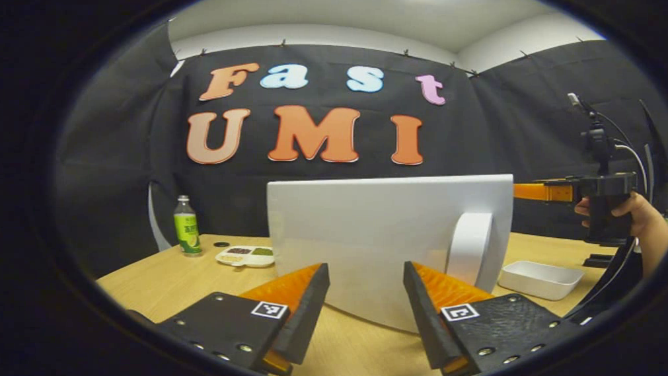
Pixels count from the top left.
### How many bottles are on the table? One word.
One

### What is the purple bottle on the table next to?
The bottle is green, not purple.

### Which one's further back, pixel <403, 194> or pixel <222, 239>? Tell me briefly.
Pixel <222, 239> sits farther back.

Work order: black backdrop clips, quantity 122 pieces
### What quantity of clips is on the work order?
The work order lists 122 pieces.

### Estimate the distance that separates the point at pixel <389, 238> and pixel <403, 194>. Tell me briefly.
Looks like 49 mm.

### Which is nearer to the camera, would you say: the point at pixel <389, 238> or the green bottle at pixel <185, 226>? Tell me briefly.
Closer: the point at pixel <389, 238>

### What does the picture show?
A fisheye view of two gripper jaws facing a large white panel with a handle on a wooden table, with colorful letters on a black curtain behind.

